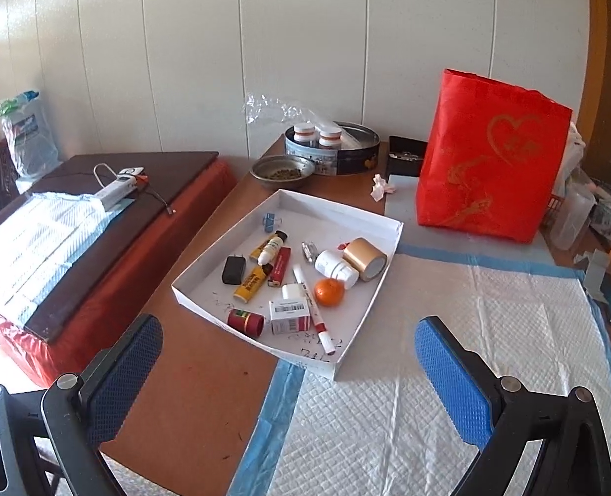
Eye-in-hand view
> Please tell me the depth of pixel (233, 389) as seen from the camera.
32.1 cm
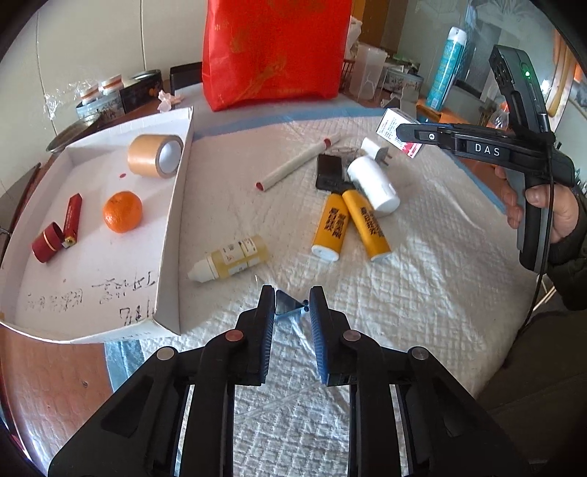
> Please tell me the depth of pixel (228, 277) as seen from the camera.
16.5 cm
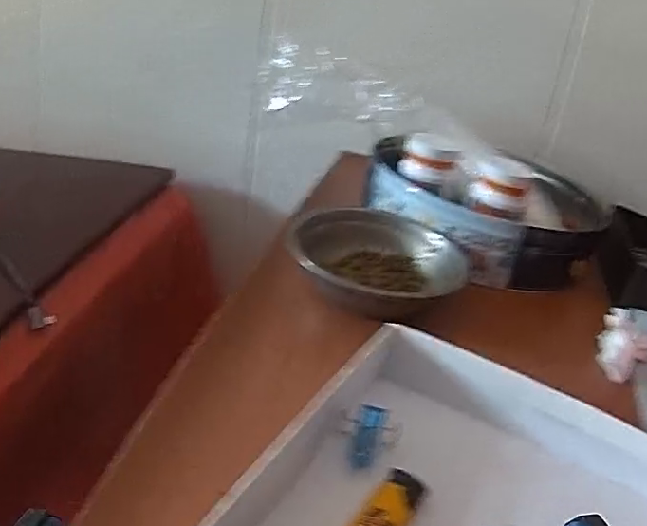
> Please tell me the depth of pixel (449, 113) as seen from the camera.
74.3 cm
